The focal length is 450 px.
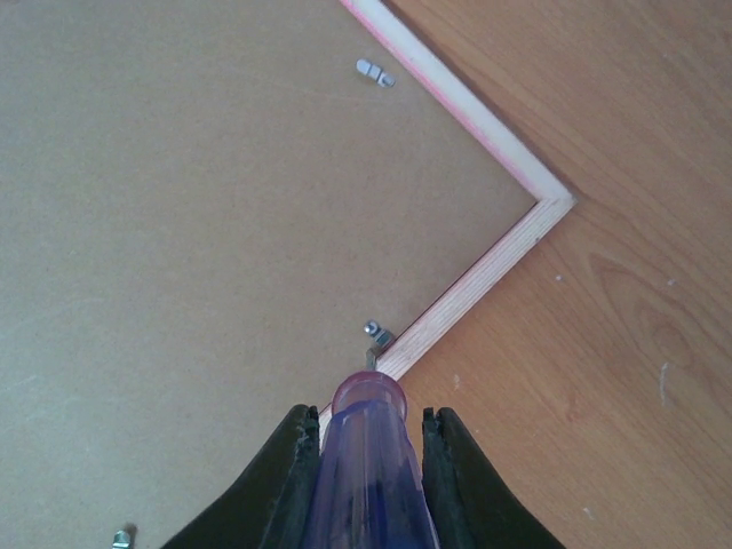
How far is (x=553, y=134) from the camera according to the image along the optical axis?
10.71 inches

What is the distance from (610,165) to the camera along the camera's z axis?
0.272 m

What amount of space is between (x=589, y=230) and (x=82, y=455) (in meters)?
0.308

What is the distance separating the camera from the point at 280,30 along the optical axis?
26.4cm

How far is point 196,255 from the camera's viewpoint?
245 millimetres

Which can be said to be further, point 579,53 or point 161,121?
point 579,53

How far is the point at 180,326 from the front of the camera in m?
0.240

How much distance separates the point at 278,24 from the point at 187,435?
0.783ft

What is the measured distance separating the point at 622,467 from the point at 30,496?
319mm

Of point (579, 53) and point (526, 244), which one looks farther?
point (579, 53)

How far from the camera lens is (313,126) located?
258mm

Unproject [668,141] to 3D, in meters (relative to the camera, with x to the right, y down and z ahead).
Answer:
(0.189, -0.082, 0.276)

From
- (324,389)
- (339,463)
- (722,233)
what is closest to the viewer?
(339,463)

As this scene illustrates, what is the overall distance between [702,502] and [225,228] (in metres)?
0.310

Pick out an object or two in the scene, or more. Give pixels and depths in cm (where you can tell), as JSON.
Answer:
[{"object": "screwdriver", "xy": [371, 458]}, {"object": "small metal clip", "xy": [376, 335], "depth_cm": 24.5}]

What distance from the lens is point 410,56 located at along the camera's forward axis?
0.872 feet

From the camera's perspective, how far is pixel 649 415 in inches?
10.07

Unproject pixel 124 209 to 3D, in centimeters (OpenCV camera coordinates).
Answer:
(-13.3, -3.4, 24.5)
